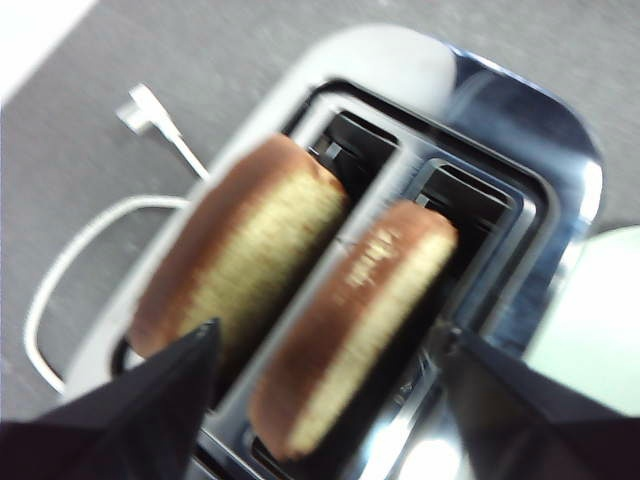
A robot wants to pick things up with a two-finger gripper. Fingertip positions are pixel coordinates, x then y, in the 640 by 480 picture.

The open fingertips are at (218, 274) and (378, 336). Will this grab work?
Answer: No

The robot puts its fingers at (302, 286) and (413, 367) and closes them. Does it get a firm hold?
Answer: Yes

